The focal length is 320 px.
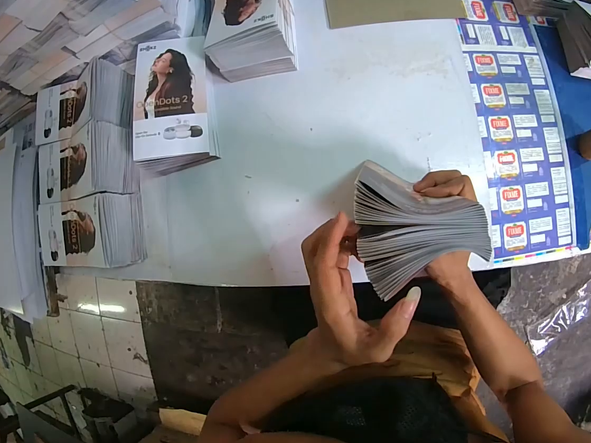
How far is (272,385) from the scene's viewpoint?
341 millimetres

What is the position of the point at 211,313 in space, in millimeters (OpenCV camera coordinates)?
(-354, 387, 1287)

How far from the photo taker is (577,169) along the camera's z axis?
323mm

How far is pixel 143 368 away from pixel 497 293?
154.9 centimetres

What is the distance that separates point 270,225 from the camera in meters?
0.416

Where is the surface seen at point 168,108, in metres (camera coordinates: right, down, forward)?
(-0.164, -0.140, 0.371)

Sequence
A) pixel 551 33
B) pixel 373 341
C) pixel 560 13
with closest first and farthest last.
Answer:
pixel 373 341 < pixel 560 13 < pixel 551 33

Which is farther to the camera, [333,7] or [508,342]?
[333,7]

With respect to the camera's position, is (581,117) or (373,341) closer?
(373,341)

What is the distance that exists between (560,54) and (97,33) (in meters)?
0.682

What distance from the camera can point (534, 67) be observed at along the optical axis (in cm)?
33.6

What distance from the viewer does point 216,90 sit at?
0.429 metres

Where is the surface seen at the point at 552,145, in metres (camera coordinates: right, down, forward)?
(0.355, -0.100, 0.335)

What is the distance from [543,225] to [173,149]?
1.601ft

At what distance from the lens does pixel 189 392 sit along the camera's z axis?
1305 mm

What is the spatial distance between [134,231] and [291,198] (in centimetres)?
24.0

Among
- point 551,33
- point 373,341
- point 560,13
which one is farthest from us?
point 551,33

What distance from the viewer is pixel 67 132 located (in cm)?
41.8

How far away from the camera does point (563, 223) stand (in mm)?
332

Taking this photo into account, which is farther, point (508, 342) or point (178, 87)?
point (178, 87)

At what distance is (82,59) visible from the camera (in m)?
0.370

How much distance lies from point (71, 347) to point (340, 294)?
199.8 centimetres

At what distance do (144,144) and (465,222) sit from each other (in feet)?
1.161
